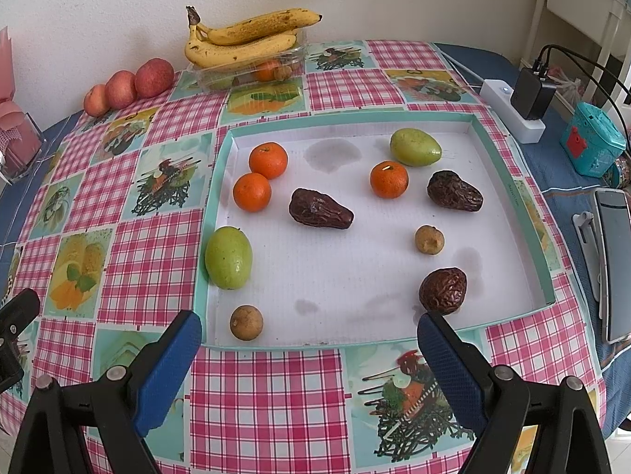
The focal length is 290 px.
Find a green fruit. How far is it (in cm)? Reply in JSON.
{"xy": [227, 249], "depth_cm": 20.0}
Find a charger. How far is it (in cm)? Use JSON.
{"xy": [532, 96], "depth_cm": 22.9}
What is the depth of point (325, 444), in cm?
15.3
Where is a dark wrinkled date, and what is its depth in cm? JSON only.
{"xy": [312, 207], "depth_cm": 21.6}
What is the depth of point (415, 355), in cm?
18.0
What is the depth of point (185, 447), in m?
0.155
